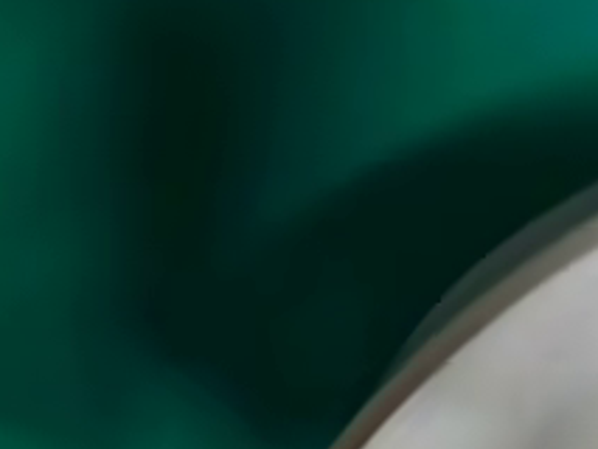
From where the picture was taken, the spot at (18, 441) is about 4.5 inches away.
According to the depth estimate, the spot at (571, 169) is 4.0 inches from the camera.
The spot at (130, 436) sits 4.4 inches from the camera.
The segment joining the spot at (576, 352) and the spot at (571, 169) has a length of 0.8 inches.
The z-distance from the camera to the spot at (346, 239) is 4.1 inches.
